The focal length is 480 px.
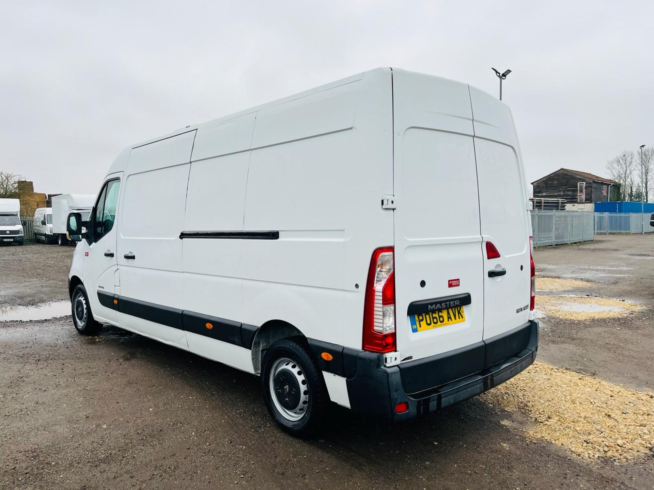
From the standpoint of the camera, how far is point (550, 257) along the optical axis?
1909cm

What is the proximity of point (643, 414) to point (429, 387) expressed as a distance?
90.5 inches

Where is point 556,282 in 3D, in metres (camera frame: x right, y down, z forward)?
(5.81, 0.96, 12.14)

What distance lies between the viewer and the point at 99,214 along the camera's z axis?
247 inches

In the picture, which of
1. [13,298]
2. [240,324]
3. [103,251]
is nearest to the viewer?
[240,324]

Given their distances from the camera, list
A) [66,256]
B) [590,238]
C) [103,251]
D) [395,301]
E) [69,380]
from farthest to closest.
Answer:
[590,238]
[66,256]
[103,251]
[69,380]
[395,301]

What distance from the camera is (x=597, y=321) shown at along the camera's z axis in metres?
7.78

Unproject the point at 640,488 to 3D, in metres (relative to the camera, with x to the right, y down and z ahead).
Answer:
(1.99, 1.55, 3.05)

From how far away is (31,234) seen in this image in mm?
34125

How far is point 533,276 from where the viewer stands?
14.2 feet

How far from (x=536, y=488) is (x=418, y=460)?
0.77 metres

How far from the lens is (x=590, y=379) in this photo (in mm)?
5004

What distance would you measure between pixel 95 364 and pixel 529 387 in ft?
15.8

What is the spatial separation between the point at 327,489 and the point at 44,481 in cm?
188

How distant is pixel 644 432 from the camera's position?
381 centimetres

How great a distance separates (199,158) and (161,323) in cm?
182

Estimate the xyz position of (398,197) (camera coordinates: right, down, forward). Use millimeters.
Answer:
(457, -307, 3068)

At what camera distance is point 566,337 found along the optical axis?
6.76m

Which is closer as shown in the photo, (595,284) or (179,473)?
(179,473)

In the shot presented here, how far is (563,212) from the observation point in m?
25.0

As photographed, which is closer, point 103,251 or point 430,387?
point 430,387

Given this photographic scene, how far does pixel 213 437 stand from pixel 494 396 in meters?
2.60

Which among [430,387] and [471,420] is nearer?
[430,387]
